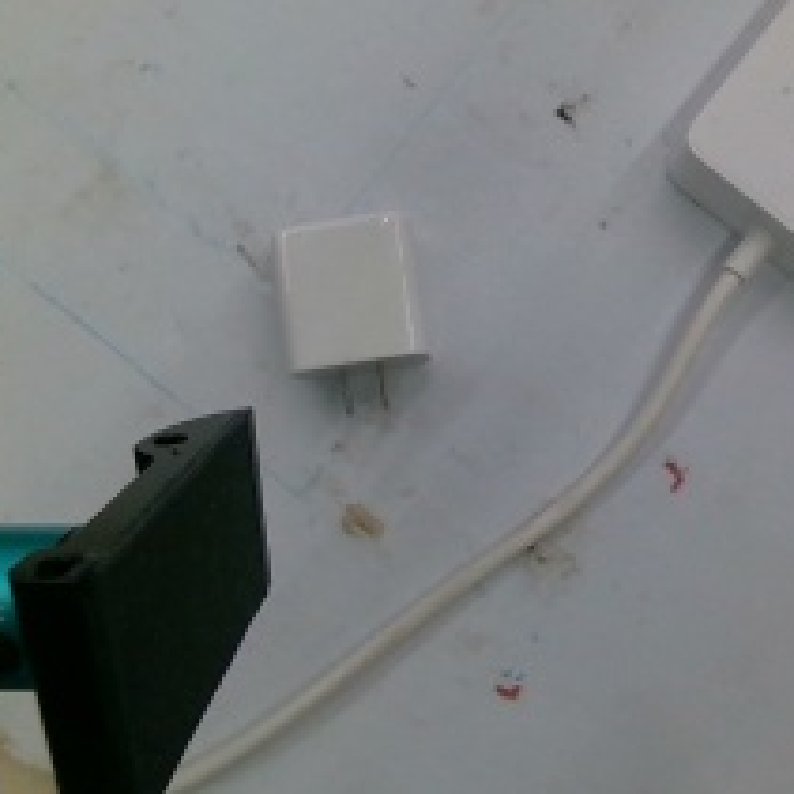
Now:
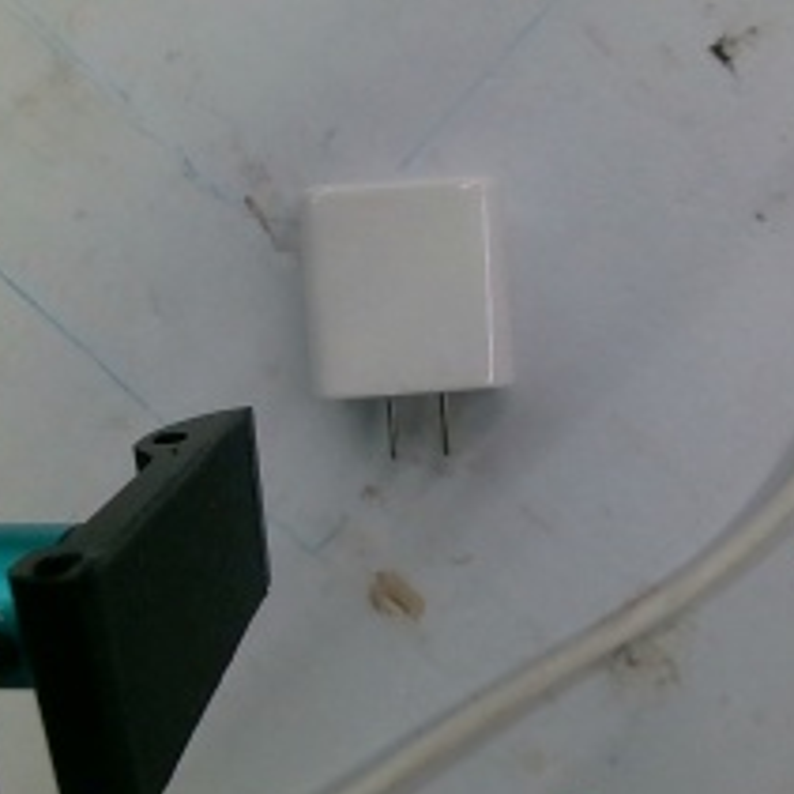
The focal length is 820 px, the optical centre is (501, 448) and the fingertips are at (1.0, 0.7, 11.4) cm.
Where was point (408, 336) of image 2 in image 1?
[351, 326]
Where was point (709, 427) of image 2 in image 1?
[581, 378]
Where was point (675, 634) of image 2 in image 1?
[571, 535]
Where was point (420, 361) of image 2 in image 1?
[360, 343]
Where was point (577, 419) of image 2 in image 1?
[483, 382]
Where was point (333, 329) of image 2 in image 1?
[299, 328]
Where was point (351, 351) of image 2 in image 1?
[313, 343]
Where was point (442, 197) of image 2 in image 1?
[369, 228]
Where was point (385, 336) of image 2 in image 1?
[335, 328]
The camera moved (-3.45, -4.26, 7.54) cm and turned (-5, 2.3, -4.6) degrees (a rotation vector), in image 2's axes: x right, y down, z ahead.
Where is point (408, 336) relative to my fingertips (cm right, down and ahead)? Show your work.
In image 1: (351, 326)
Lens distortion: small
With the camera's turn undone = (351, 326) rotated by (5, -2.3, 4.6) degrees = (327, 237)
Shift in y = 237 - 336 = -99 px
Pixels from centre = 237 - 448 = -211 px
Depth = (focal length × move down - pixels from centre × move ahead) / shift = (820 × (-4.26) - (-211) × 7.54) / (-99) = (-3493.2 - (-1590.94)) / (-99) = -1902.26 / (-99) = 19.2 cm
Right of the camera = (x - centre x) × depth / focal length = (408 - 501) × 19.2 / 820 = -2.2 cm
Down from the camera = (y - centre y) × depth / focal length = (336 - 448) × 19.2 / 820 = -2.6 cm
Offset = (right, down, depth) - fingertips = (-2.2, -2.6, 19.2) - (1.0, 0.7, 11.4) = (-3.2, -3.3, 7.8) cm
Would closing now pinch that exact spot? no
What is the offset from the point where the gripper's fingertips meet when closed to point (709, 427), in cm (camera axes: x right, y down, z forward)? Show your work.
In image 1: (581, 378)
Lens distortion: small
With the camera's turn undone = (581, 378) rotated by (5, -2.3, 4.6) degrees = (557, 311)
Shift in x = 557 - 709 = -152 px
Pixels from centre = 557 - 501 = 56 px
Depth = (focal length × move right - pixels from centre × move ahead) / shift = (820 × (-3.45) - 56 × 7.54) / (-152) = (-2829 - 422.24) / (-152) = -3251.24 / (-152) = 21.4 cm
Right of the camera = (x - centre x) × depth / focal length = (709 - 501) × 21.4 / 820 = 5.4 cm
Down from the camera = (y - centre y) × depth / focal length = (427 - 448) × 21.4 / 820 = -0.5 cm
Offset = (right, down, depth) - fingertips = (5.4, -0.5, 21.4) - (1.0, 0.7, 11.4) = (4.4, -1.2, 10.0) cm
Would closing now pinch that exact spot? no
